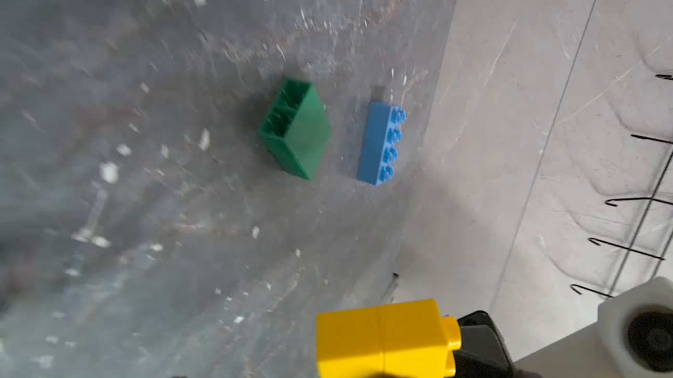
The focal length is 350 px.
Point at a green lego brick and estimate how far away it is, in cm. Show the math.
Pixel: (297, 130)
Endpoints: (281, 169), (312, 84)
Apparent span = √((312 - 281)² + (169 - 84)²) = 90 px
Real span ≈ 4.3 cm
Distance from the camera = focal length × real span / apparent span = 350 × 4.3 / 90 = 16.7 cm
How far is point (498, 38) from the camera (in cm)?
53.0
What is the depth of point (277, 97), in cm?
16.4
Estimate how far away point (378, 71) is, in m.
0.279
